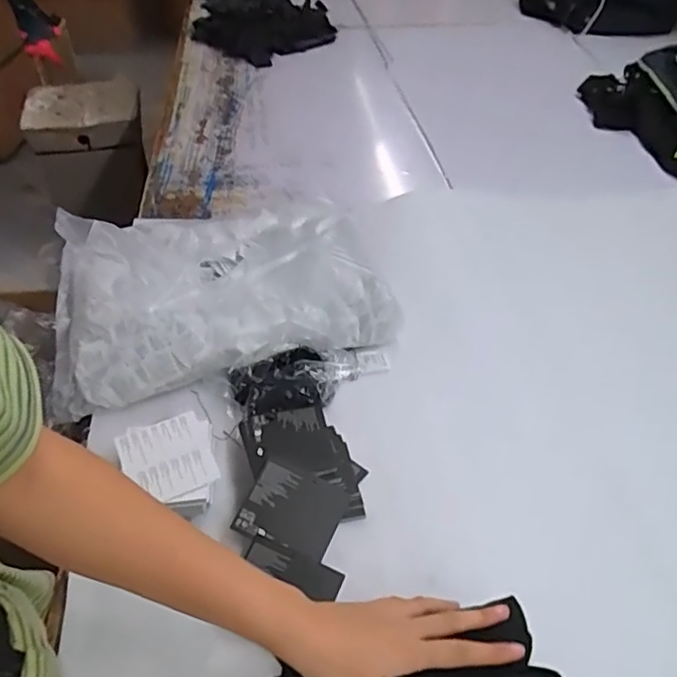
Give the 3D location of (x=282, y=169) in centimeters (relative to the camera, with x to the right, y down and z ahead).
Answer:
(-11.7, -34.9, 119.2)

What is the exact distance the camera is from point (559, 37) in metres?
2.133

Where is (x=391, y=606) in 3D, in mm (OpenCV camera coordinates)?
(42, 213, 449)

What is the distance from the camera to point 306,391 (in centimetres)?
68.6

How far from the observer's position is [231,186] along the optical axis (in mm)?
1142

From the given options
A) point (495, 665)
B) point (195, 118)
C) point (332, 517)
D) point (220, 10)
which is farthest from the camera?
point (220, 10)

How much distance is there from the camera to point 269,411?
679 mm

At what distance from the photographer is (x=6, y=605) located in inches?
16.01

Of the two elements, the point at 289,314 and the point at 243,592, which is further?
the point at 289,314

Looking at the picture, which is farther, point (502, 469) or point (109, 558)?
point (502, 469)

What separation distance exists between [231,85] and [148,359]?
1.042m

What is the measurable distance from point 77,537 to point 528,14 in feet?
7.992

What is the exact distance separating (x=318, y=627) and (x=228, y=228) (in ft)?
2.087

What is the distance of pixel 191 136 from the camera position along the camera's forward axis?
1.296m

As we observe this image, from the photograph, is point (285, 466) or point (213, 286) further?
point (213, 286)

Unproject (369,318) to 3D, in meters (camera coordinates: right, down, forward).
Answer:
(0.042, -0.026, 0.782)

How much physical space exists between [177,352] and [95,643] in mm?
325

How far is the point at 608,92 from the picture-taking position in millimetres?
1603

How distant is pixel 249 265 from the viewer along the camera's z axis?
842 mm

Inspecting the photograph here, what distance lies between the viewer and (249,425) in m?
0.664

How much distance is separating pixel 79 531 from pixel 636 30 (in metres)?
2.356

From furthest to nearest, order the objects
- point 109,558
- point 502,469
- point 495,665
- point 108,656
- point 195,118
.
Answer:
1. point 195,118
2. point 502,469
3. point 108,656
4. point 495,665
5. point 109,558

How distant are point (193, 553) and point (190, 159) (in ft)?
3.311
